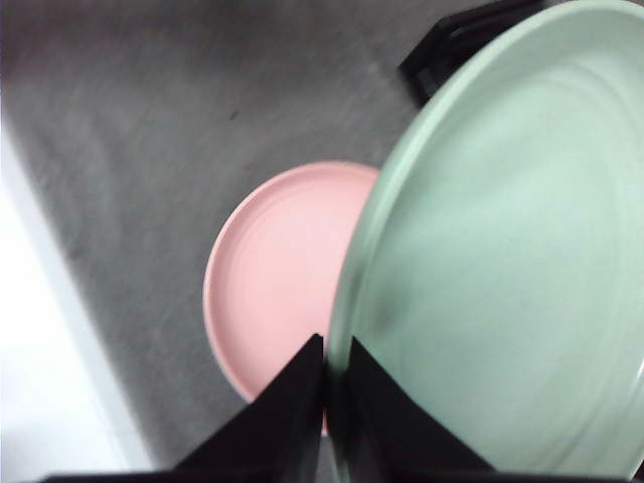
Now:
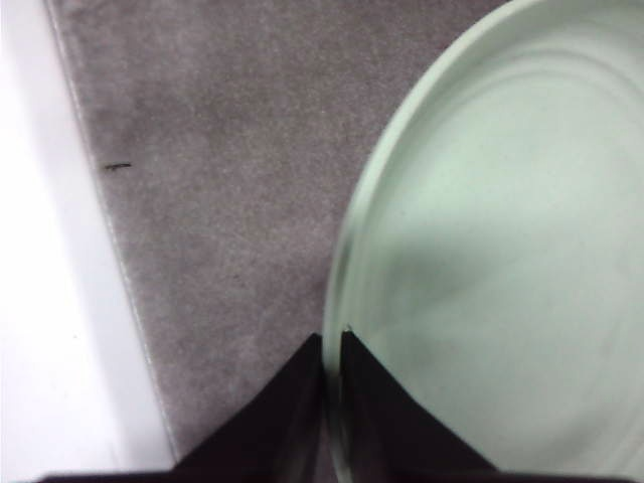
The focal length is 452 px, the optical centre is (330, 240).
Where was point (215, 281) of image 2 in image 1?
[131, 300]
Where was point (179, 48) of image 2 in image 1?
[98, 188]
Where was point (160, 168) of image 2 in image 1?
[95, 248]
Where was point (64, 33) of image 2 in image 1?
[39, 190]
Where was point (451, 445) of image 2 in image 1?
on the gripper
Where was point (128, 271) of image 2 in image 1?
[85, 301]
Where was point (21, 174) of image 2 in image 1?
[25, 261]
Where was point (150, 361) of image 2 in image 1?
[102, 344]
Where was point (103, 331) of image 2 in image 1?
[76, 333]
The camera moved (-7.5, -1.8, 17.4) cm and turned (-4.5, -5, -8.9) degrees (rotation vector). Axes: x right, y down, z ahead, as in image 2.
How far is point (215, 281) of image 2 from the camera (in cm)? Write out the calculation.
In image 1: (131, 300)
Lens distortion: small
Without the rotation = (131, 300) rotated by (4.5, 5, 8.9) degrees = (173, 236)
Disparity in y = 236 - 281 = -45 px
Pixels from centre = 236 - 240 = -4 px
Depth = (focal length × move down - pixels from centre × move ahead) / disparity = (452 × (-1.8) - (-4) × 17.4) / (-45) = (-813.6 - (-69.6)) / (-45) = -744 / (-45) = 16.5 cm
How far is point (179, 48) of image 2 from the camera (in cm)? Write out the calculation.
In image 1: (98, 188)
Lens distortion: small
Without the rotation = (98, 188) rotated by (4.5, 5, 8.9) degrees = (156, 123)
Disparity in y = 123 - 48 = 75 px
Pixels from centre = 123 - 240 = -117 px
Depth = (focal length × move down - pixels from centre × move ahead) / disparity = (452 × (-1.8) - (-117) × 17.4) / 75 = (-813.6 - (-2035.8)) / 75 = 1222.2 / 75 = 16.3 cm
